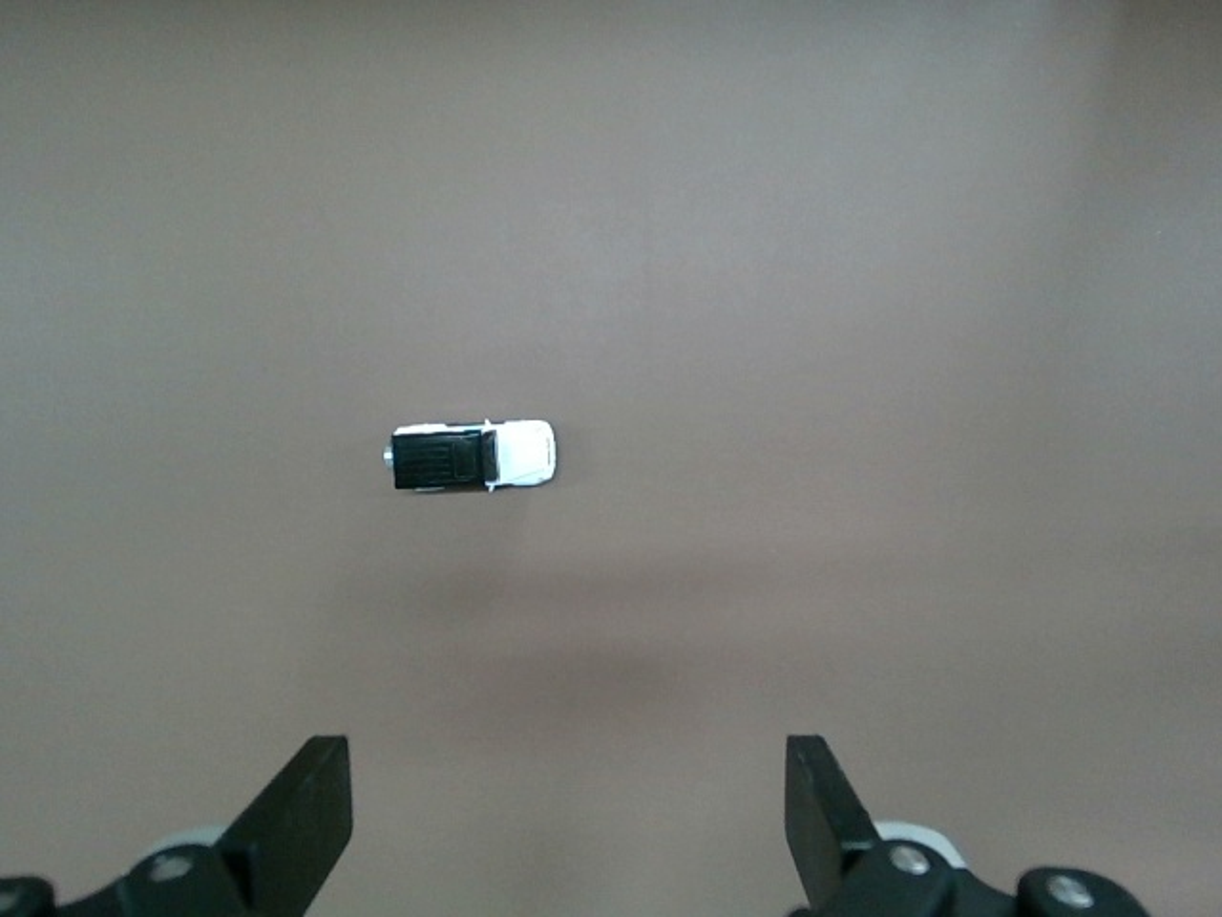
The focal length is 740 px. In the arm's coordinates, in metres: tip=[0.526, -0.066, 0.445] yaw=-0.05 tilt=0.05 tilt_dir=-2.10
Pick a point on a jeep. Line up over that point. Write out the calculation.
Jeep: pixel (472, 457)
Where the gripper would land: (618, 468)
Error right in the picture ≈ -0.111 m
Error up in the picture ≈ 0.016 m
Picture right, in the arm's axes = (cos(yaw), sin(yaw)) = (cos(-0.05), sin(-0.05)) = (0.999, -0.050)
Picture up, in the arm's axes = (-sin(yaw), cos(yaw)) = (0.050, 0.999)
Move = error right × picture right + error up × picture up = -0.111 × (0.999, -0.050) + 0.016 × (0.050, 0.999) = (-0.110, 0.022) m
Goal = tip + move = (0.526, -0.066) + (-0.110, 0.022) = (0.416, -0.044) m
Length of the move = √((-0.110)² + 0.022²) = 0.112 m
Lined up to begin with (within 0.02 m)? 0.112 ≥ 0.02, so no
